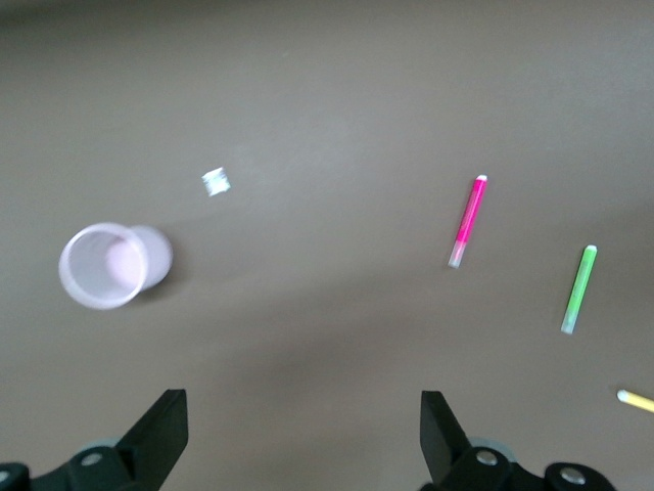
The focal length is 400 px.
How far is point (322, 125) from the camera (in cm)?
52.6
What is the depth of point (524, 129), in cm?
54.8
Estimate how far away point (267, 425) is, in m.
0.561
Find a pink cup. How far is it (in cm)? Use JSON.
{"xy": [99, 266], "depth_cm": 49.5}
